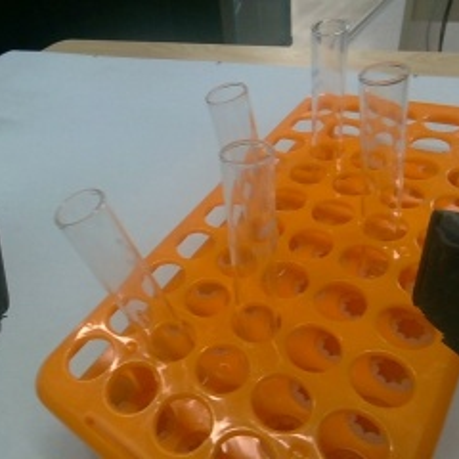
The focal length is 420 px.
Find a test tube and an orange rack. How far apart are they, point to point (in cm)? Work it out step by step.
Test tube: pixel (329, 29), depth ≈ 17.3 cm
Orange rack: pixel (329, 387), depth ≈ 13.0 cm
Offset in the image plane ≈ 13.5 cm
Depth offset = 17.3 - 13.0 = 4.3 cm
Distance = sqrt(offset in the image plane^2 + depth offset^2) = sqrt(13.5^2 + 4.3^2) = 14.2 cm
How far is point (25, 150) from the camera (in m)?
0.40
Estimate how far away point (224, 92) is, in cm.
14.8
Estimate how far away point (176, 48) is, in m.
0.59
